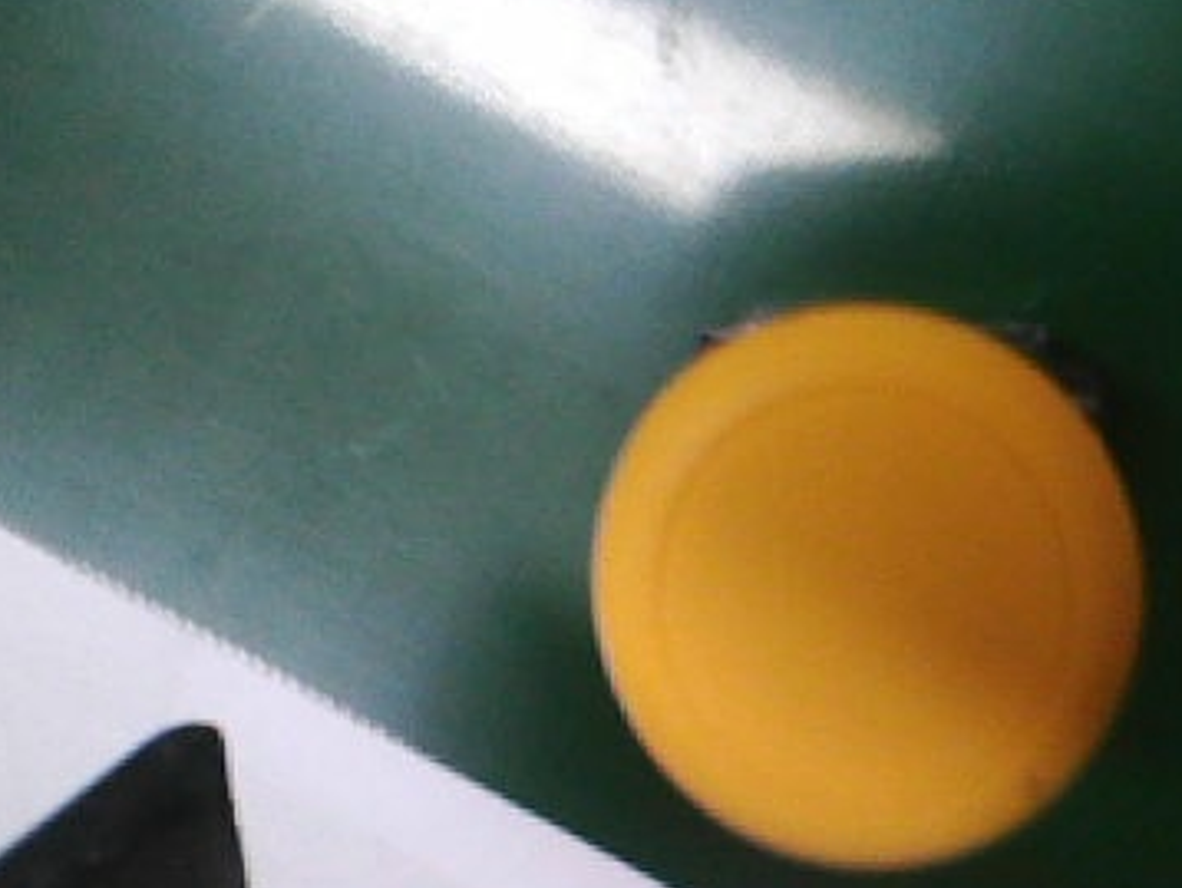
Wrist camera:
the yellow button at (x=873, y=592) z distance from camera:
119 mm.
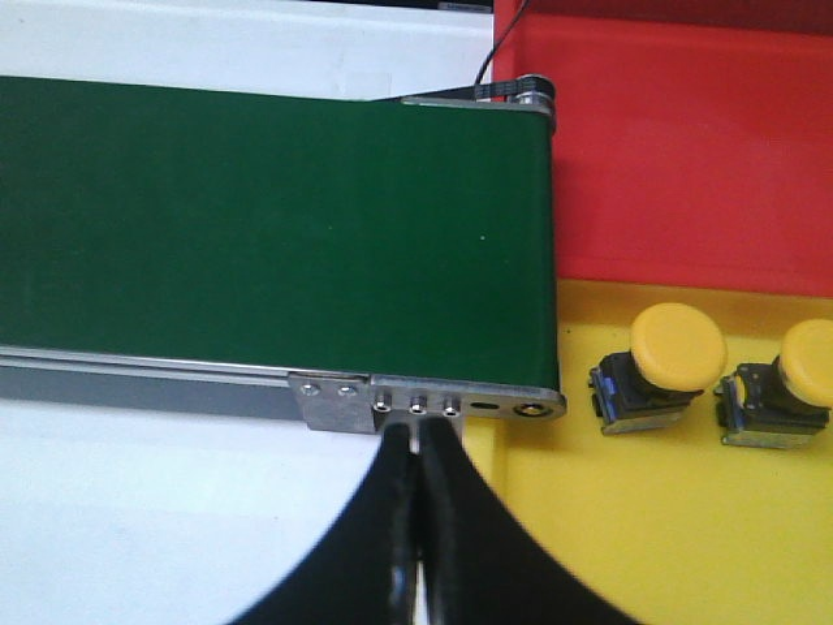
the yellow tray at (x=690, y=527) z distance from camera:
297 mm.
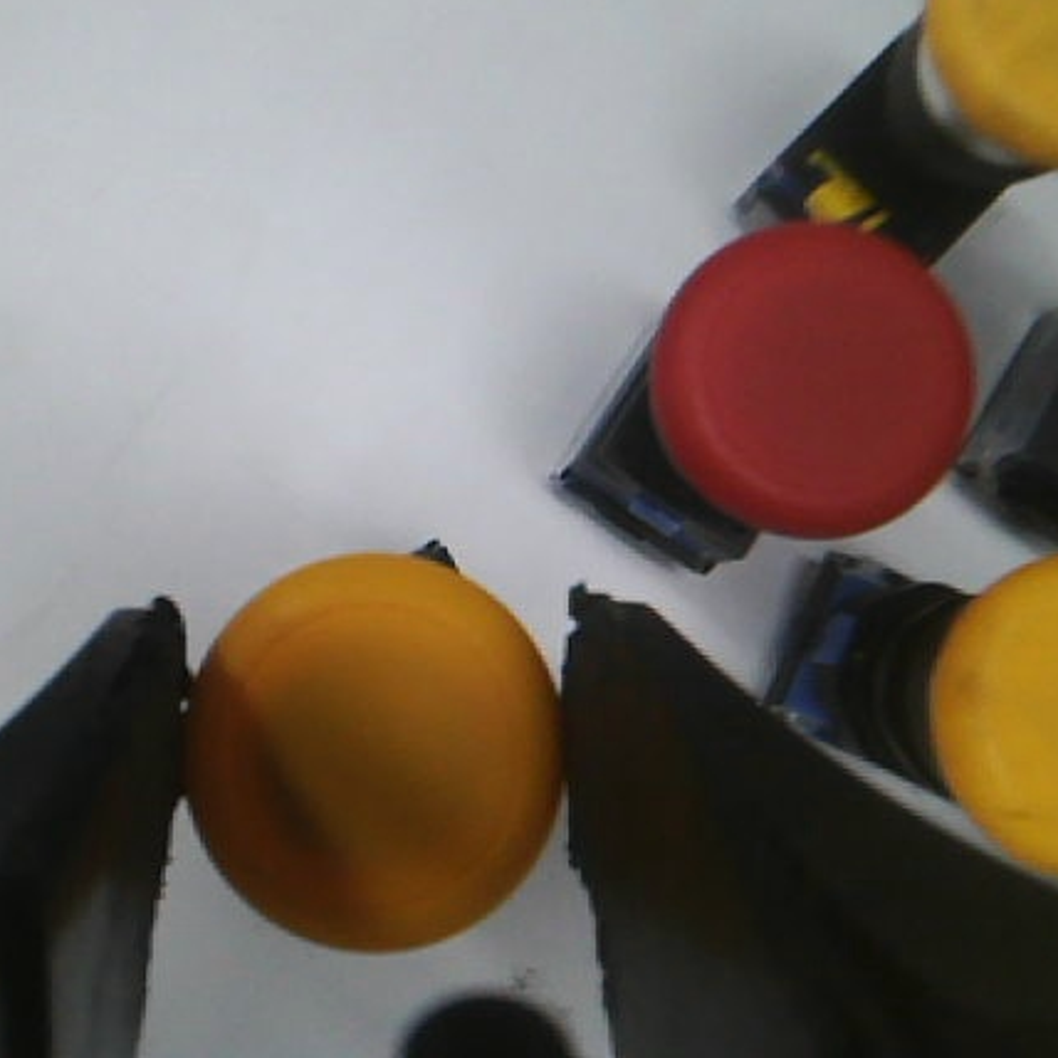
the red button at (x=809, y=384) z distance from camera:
146 mm.
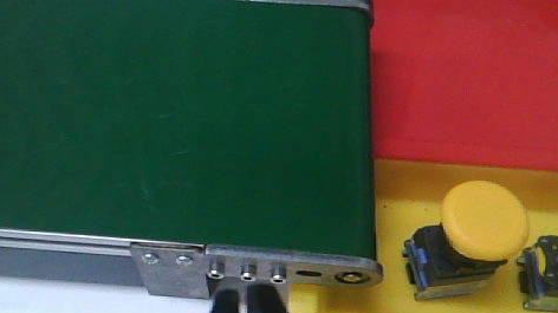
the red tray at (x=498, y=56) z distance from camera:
400 mm.
